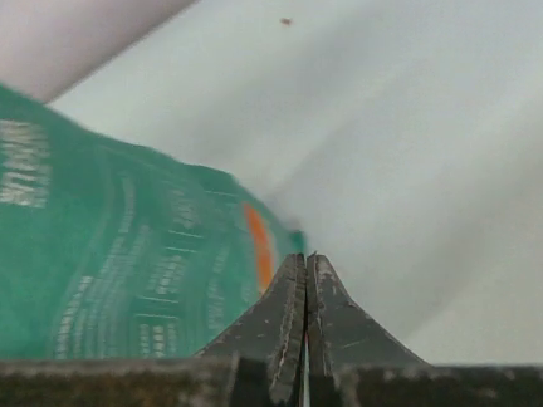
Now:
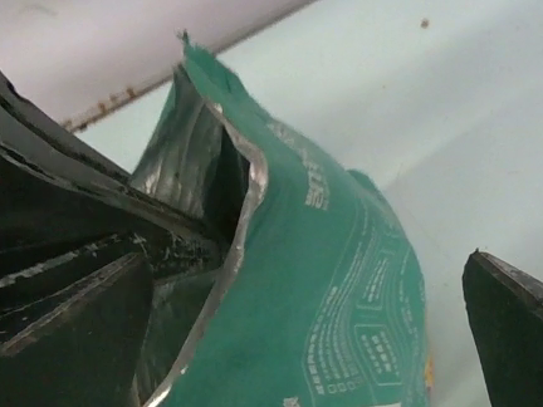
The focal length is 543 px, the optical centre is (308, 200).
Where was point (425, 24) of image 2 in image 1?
[287, 23]
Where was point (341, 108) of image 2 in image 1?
[210, 112]
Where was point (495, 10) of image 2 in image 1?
[355, 4]
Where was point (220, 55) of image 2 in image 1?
[94, 71]
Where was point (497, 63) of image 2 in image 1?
[357, 54]
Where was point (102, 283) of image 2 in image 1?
on the gripper
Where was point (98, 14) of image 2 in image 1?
out of view
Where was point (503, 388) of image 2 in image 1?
on the gripper
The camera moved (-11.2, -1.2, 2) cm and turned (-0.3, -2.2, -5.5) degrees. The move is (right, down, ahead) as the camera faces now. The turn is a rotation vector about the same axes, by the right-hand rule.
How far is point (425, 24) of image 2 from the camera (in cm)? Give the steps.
In image 1: (287, 23)
Lens distortion: small
Corrected for the turn = (287, 23) rotated by (0.3, 2.2, 5.5) degrees = (325, 20)
Shift in x = 325 − 425 = -100 px
Pixels from centre = 325 − 308 = 17 px
Depth = (focal length × move right − pixels from centre × move ahead) ÷ shift = (543 × (-11.2) − 17 × 2) ÷ (-100) = (-6081.6 − 34) ÷ (-100) = -6115.6 ÷ (-100) = 61.2 cm
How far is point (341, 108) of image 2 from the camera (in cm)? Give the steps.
In image 1: (210, 112)
Lens distortion: small
Corrected for the turn = (210, 112) rotated by (0.3, 2.2, 5.5) degrees = (240, 102)
Shift in x = 240 − 341 = -101 px
Pixels from centre = 240 − 308 = -68 px
Depth = (focal length × move right − pixels from centre × move ahead) ÷ shift = (543 × (-11.2) − (-68) × 2) ÷ (-101) = (-6081.6 − (-136)) ÷ (-101) = -5945.6 ÷ (-101) = 58.9 cm
